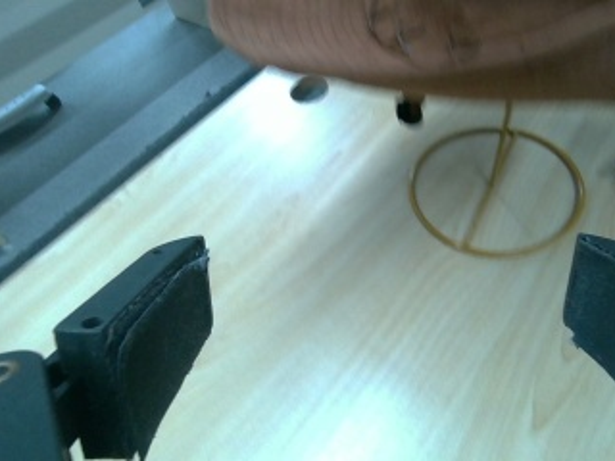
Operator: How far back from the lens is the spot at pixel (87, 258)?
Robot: 45.1 cm
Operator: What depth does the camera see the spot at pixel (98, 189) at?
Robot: 139.6 cm
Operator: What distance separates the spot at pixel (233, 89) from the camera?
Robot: 154.7 cm
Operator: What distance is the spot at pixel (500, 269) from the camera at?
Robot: 37.5 cm
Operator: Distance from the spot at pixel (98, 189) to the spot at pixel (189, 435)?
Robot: 122.3 cm
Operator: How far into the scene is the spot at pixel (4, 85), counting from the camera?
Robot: 119.3 cm
